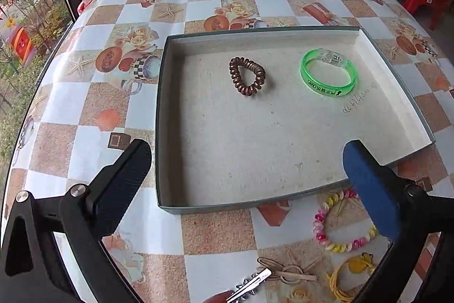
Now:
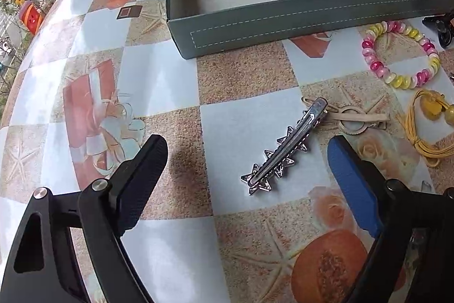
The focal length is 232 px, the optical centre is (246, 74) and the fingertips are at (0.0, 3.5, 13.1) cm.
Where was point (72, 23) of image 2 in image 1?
[65, 133]
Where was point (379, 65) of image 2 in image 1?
[323, 237]
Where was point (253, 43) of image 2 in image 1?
[226, 209]
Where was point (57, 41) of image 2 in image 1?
[53, 151]
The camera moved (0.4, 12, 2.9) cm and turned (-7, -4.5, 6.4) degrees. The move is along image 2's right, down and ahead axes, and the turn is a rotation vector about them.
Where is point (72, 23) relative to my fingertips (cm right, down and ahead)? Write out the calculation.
Same point in image 1: (65, 133)
Lens distortion: too large to triangulate
Depth by eye: about 19.8 cm
Right of the camera: about -19.2 cm
Down from the camera: about -5.7 cm
Offset = (right, down, depth) - fingertips = (-19.2, -5.7, 19.8) - (0.0, 3.5, 13.1) = (-19.2, -9.2, 6.7) cm
Between the fingers? no
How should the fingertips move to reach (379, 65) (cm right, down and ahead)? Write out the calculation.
Same point in image 1: (323, 237)
Lens distortion: too large to triangulate
Depth by eye: about 13.9 cm
Right of the camera: about 9.0 cm
Down from the camera: about -0.6 cm
Offset = (right, down, depth) - fingertips = (9.0, -0.6, 13.9) - (0.0, 3.5, 13.1) = (9.0, -4.1, 0.8) cm
Between the fingers? no
